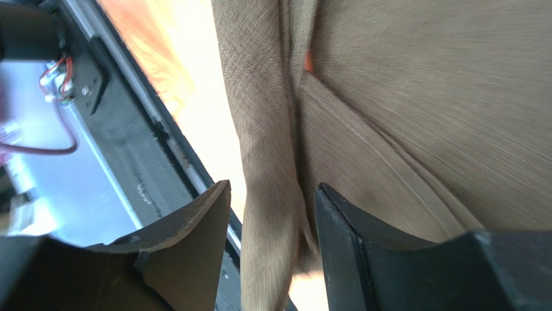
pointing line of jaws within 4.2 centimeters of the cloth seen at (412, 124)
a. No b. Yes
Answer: a. No
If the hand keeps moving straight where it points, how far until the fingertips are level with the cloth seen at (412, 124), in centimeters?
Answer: 2.3 centimeters.
